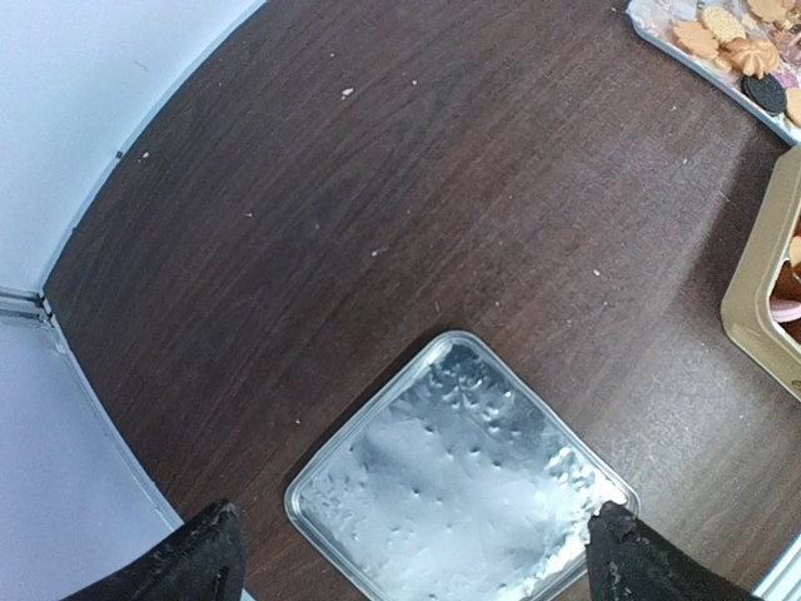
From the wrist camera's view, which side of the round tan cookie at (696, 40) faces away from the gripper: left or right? Right
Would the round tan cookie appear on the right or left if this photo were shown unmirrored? Right
